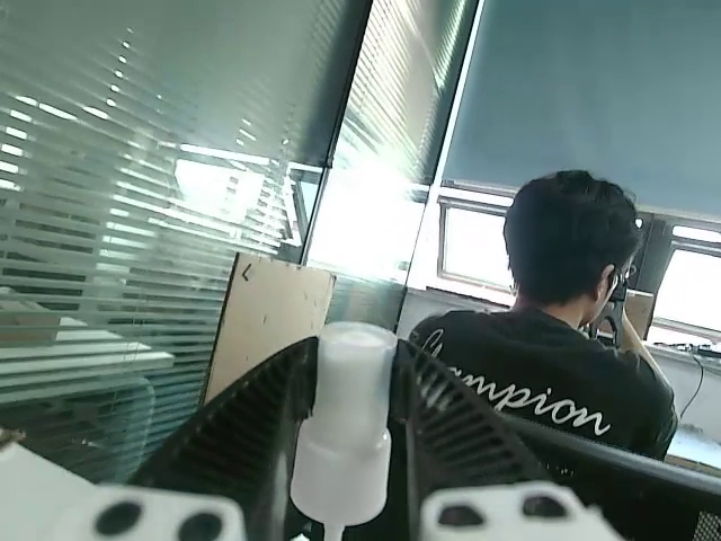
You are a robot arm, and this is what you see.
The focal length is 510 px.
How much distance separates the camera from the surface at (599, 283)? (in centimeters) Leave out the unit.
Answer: 75.2
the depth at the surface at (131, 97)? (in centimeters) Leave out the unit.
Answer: 72.2
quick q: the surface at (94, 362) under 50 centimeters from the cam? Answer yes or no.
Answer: No.
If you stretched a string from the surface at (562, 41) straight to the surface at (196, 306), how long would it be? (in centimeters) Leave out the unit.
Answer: 175.1
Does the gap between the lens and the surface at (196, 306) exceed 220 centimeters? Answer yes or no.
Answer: No.
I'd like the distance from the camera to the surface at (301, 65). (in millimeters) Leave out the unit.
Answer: 1042
